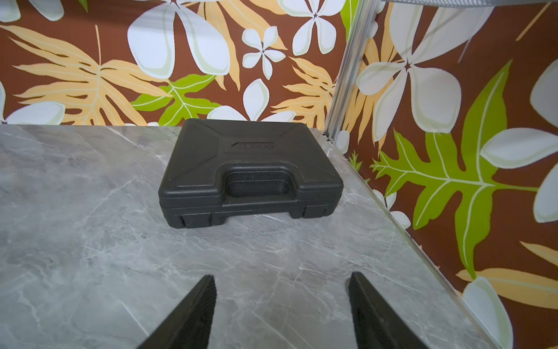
- In this image, is the black plastic case narrower than 0.4 m? Write 1 for yes and 0 for no.
- 1
- I want to know how far the black plastic case is from the camera. Roughly is fine. Tell me briefly.
- The camera is 0.27 m from the black plastic case.
